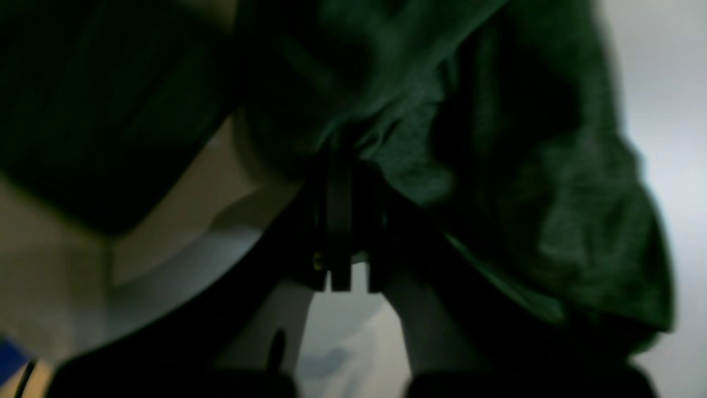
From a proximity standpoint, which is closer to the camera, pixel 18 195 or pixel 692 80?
pixel 18 195

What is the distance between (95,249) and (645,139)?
0.932ft

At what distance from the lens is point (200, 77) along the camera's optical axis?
114mm

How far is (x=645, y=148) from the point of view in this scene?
6.64 inches

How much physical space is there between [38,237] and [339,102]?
5.45 inches

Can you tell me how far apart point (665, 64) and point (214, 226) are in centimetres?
25.1

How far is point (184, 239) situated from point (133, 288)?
1.27 inches

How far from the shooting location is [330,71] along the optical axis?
0.375 ft

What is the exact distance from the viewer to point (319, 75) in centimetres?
11.4

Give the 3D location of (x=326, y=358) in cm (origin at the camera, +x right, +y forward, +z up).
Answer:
(-1.5, 15.8, -8.3)

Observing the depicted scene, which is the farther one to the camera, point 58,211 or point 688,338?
point 688,338

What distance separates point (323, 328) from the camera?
155 mm

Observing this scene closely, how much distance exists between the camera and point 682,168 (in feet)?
0.57

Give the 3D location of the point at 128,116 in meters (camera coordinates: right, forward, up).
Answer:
(-0.084, 0.112, 0.031)

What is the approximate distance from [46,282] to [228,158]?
0.318ft

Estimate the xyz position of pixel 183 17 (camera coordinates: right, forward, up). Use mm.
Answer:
(-63, 111, 67)

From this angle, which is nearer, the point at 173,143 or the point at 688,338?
the point at 173,143

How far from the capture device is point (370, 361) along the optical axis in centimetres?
16.3

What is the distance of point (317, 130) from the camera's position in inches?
4.45

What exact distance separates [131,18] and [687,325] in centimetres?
34.7

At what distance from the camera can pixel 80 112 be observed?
11.1 centimetres
